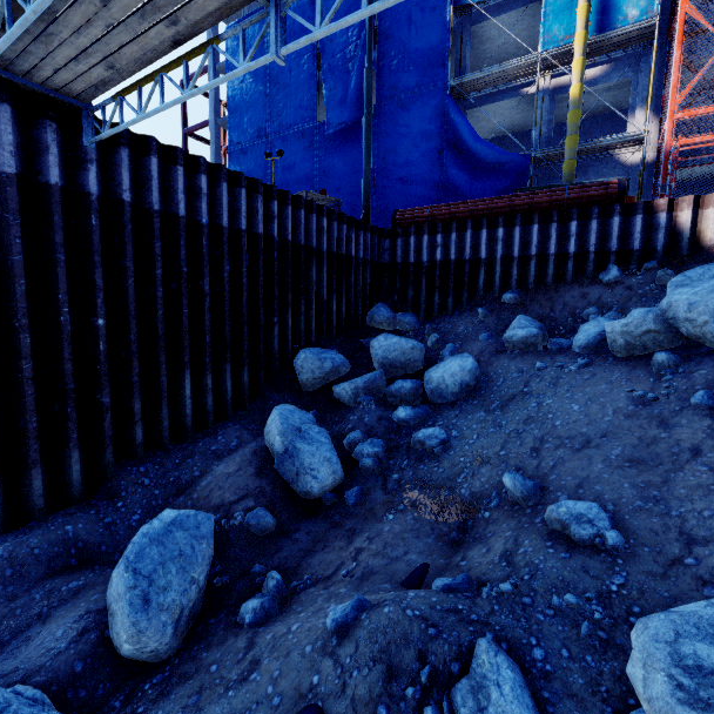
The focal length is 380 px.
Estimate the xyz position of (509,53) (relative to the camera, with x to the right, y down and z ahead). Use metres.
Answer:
(8.58, -17.10, 21.01)

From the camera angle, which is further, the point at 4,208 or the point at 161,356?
the point at 161,356

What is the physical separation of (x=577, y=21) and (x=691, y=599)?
20.0m

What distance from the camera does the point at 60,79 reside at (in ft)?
16.4

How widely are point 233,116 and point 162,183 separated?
934 inches

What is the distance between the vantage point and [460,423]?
7.26 meters

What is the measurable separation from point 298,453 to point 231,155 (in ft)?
87.4

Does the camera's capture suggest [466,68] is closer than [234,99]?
Yes

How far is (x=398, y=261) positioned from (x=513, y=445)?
926 centimetres

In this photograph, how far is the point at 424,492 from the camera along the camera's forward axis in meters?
6.00

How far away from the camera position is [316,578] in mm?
4956

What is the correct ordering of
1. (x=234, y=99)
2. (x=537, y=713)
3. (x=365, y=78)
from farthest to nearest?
(x=234, y=99) > (x=365, y=78) > (x=537, y=713)

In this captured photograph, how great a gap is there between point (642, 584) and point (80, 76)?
27.7 feet

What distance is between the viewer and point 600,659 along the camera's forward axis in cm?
275

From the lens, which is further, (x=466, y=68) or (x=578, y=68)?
(x=466, y=68)

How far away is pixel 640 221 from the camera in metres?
9.83

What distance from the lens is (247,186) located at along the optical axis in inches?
340

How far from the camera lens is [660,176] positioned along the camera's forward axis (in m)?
13.4

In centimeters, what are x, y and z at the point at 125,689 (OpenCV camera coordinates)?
(-234, 336, 383)

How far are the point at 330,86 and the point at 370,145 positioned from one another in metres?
10.6

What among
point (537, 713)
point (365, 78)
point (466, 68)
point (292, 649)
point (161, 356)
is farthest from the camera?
point (466, 68)

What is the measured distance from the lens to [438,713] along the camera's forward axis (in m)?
2.60

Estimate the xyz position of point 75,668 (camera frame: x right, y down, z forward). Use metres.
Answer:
(-2.83, 3.14, 3.82)
